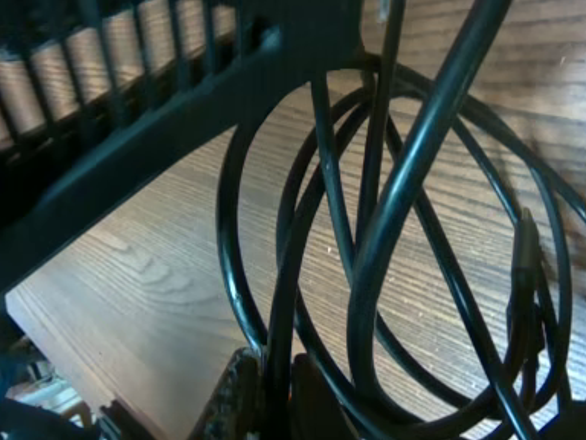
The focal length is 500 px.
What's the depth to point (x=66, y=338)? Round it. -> 0.65 meters
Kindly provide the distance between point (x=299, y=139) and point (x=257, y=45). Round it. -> 0.21 meters
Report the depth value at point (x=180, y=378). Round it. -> 0.44 meters
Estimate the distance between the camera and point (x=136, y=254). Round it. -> 0.45 meters
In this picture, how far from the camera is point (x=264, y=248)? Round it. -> 0.32 meters
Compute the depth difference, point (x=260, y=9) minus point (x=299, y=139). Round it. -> -0.21 meters
